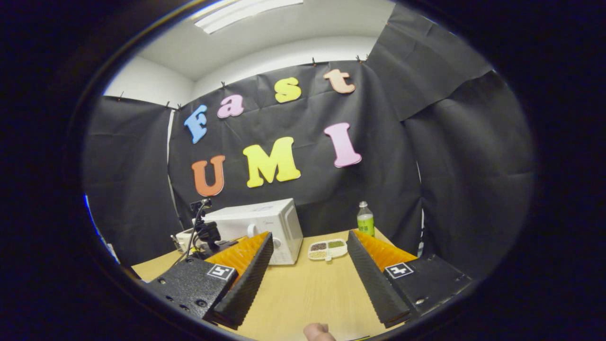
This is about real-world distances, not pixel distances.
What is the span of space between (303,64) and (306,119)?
600 mm

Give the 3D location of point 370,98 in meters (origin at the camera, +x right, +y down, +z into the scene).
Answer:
(0.418, -0.539, 0.778)

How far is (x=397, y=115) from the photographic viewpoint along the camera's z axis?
2.366 ft

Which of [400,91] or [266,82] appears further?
[266,82]

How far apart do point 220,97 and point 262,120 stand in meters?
0.50

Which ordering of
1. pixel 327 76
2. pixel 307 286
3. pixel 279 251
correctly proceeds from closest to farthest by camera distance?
1. pixel 307 286
2. pixel 279 251
3. pixel 327 76

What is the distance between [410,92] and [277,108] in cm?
81.7

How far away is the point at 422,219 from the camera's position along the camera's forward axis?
0.68 meters

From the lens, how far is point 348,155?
773mm

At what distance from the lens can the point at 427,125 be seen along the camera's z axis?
519 mm

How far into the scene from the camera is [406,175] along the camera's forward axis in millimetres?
705

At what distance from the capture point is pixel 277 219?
467 mm

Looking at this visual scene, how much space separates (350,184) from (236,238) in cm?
61.7

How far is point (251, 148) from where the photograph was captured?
0.89 metres

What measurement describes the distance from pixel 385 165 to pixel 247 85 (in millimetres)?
1157

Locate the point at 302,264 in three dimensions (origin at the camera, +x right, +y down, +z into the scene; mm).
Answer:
(-7, 388, 473)

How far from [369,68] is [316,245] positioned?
135.4 centimetres

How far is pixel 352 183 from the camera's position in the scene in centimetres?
77.3

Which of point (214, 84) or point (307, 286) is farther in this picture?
point (214, 84)

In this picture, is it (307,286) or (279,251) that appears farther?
(279,251)

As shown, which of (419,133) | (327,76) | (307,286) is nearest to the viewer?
(307,286)

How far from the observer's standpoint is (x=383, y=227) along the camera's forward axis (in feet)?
2.37

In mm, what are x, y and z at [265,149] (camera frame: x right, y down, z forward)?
(-232, -162, 874)
